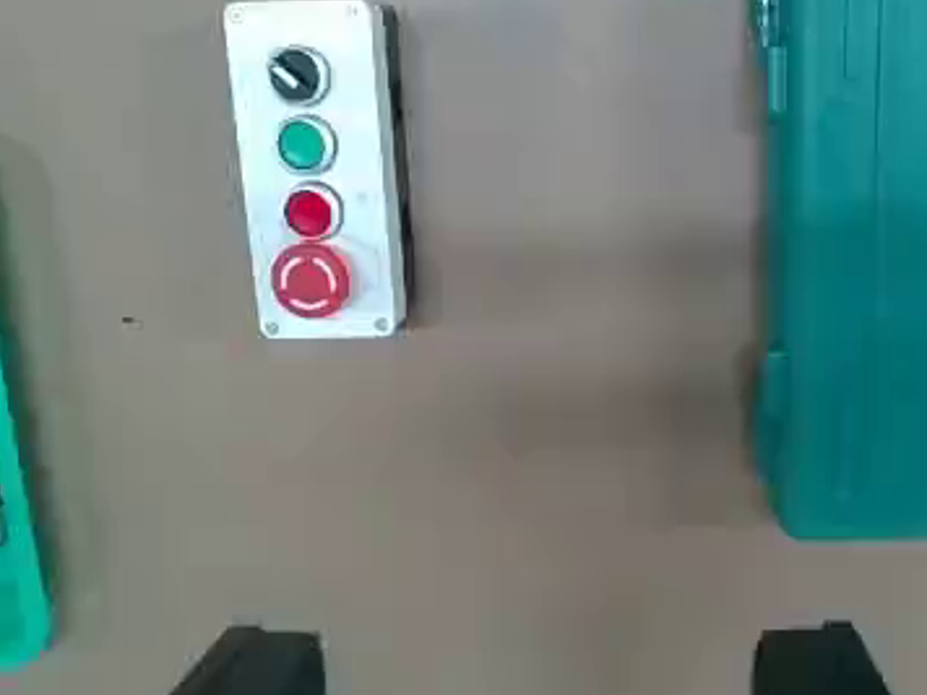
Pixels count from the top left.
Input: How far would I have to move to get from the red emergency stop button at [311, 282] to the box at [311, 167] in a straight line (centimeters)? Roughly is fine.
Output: 6 centimeters
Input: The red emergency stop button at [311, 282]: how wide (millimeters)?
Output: 40 millimeters
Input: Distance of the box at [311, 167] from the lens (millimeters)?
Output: 494 millimeters
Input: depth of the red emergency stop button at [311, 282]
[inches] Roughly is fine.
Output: 20 inches
